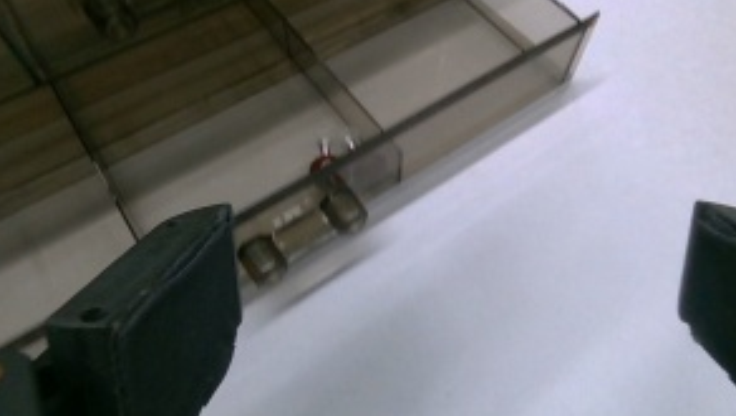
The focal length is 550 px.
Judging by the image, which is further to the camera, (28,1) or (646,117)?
(646,117)

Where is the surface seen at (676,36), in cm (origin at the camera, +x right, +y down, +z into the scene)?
(12.1, -6.7, 20.5)

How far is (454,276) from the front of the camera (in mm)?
157

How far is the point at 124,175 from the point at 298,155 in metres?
0.055

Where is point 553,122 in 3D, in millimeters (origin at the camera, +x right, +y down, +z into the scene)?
(64, -30, 185)

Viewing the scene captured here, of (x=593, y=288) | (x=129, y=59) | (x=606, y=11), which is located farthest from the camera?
(x=606, y=11)

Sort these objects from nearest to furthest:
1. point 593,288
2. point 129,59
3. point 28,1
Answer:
point 28,1
point 593,288
point 129,59

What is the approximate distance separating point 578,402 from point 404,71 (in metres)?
0.122

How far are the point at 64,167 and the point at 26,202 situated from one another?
0.048 ft

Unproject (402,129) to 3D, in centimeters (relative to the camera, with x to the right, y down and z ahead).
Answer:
(0.9, -2.1, 14.6)

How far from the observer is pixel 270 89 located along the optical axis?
19.2cm

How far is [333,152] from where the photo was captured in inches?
7.01

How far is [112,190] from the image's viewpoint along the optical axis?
0.564 ft

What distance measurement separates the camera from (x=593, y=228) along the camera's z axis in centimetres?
16.3

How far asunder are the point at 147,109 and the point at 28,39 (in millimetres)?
49

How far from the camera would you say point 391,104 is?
18.9cm

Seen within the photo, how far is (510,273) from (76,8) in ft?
0.435

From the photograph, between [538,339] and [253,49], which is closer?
[538,339]

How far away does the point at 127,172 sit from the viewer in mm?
178

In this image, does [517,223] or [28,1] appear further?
[517,223]

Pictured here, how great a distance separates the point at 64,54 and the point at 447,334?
0.404ft

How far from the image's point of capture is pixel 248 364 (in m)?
0.146

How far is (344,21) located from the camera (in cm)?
19.9
